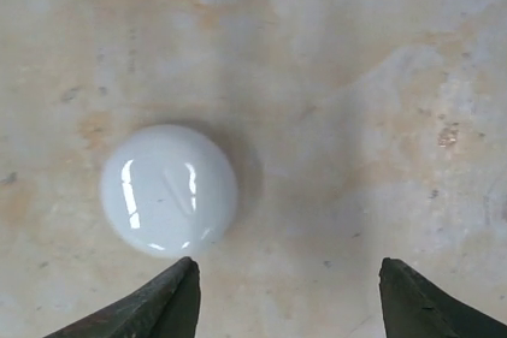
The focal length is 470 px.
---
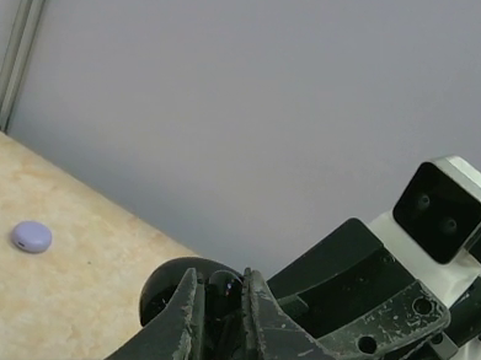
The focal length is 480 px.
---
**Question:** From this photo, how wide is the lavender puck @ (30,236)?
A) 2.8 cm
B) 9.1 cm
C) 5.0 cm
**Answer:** C

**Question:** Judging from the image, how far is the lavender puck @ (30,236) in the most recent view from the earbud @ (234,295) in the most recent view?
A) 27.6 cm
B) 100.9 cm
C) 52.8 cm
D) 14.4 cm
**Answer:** C

